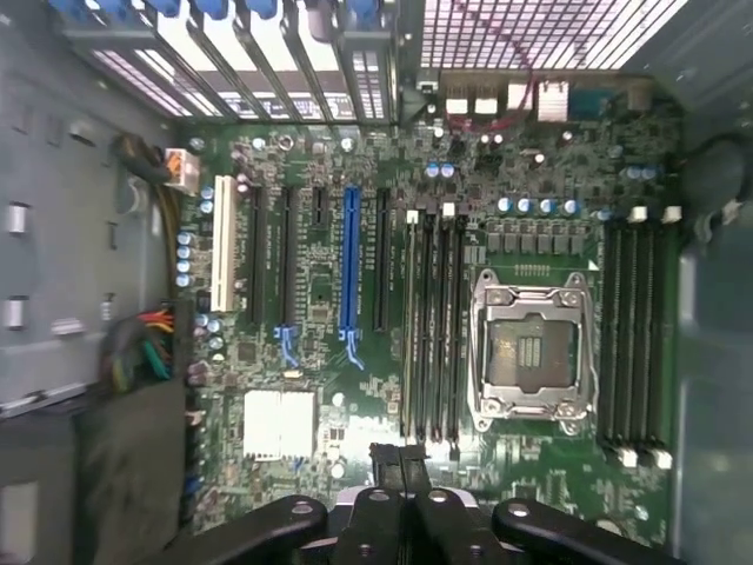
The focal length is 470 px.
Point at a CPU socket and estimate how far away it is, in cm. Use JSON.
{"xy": [532, 371], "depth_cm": 29.2}
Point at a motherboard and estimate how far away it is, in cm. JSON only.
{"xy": [459, 293], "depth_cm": 29.5}
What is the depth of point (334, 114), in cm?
28.6
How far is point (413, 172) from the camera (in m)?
0.30
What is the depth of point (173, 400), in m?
0.27
